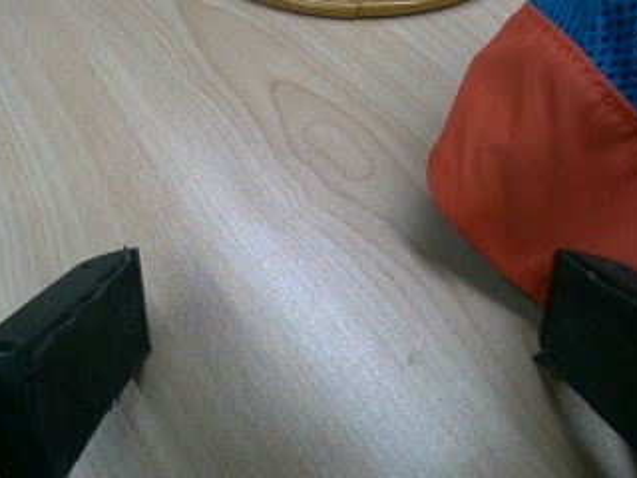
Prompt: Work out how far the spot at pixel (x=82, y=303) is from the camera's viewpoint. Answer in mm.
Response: About 66 millimeters

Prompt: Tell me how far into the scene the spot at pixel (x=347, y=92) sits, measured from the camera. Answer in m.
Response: About 0.133 meters

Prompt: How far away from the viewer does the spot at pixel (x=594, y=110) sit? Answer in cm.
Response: About 7.6 centimeters

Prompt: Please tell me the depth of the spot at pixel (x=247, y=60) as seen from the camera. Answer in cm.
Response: About 13.8 centimeters

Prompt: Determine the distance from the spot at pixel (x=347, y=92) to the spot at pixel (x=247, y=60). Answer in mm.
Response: About 34 millimeters

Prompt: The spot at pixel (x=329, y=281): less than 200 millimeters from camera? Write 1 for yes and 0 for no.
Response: 1

